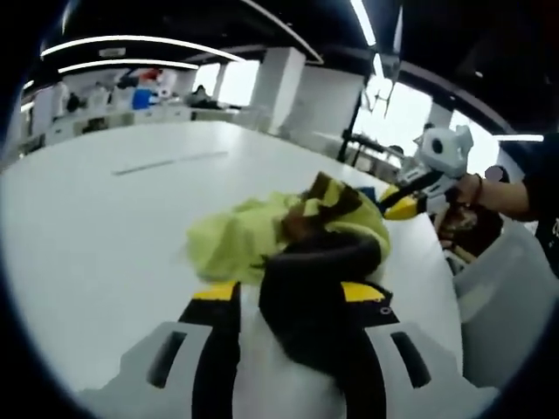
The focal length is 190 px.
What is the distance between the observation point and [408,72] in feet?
8.829

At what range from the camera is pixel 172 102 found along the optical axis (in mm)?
3537

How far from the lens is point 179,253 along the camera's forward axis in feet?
0.474

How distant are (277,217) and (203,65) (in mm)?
7315

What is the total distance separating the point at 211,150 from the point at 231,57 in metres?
5.874

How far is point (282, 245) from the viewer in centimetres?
15.1

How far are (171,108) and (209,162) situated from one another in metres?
2.058

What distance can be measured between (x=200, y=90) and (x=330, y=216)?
13.000 ft

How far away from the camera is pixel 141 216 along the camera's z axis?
0.539ft

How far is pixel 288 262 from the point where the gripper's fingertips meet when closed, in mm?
19

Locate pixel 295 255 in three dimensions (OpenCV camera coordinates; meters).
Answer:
(0.006, 0.033, 0.120)

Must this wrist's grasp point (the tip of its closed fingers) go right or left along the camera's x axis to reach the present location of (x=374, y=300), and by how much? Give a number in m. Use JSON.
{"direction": "right", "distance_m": 0.050}

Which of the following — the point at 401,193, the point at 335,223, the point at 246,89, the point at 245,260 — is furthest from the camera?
the point at 246,89

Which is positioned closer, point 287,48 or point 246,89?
point 287,48

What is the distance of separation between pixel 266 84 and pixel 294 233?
4.638 metres

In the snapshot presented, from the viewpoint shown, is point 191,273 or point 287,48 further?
point 287,48

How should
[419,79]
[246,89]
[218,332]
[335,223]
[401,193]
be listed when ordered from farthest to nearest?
[246,89]
[419,79]
[401,193]
[335,223]
[218,332]

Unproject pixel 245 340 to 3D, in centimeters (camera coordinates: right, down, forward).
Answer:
(-2.7, 8.9, 9.8)

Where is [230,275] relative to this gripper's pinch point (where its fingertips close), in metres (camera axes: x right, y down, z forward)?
(-0.044, 0.008, 0.018)

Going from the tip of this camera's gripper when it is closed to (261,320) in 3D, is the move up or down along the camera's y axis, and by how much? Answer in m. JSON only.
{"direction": "down", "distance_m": 0.032}

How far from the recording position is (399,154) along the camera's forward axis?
2.305 ft

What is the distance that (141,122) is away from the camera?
1395 millimetres

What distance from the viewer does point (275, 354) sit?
0.093 m

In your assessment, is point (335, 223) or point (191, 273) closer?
point (191, 273)

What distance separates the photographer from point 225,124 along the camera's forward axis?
949 mm

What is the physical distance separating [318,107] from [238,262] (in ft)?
16.070

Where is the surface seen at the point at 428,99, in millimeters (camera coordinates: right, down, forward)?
(3283, -2453, 2811)
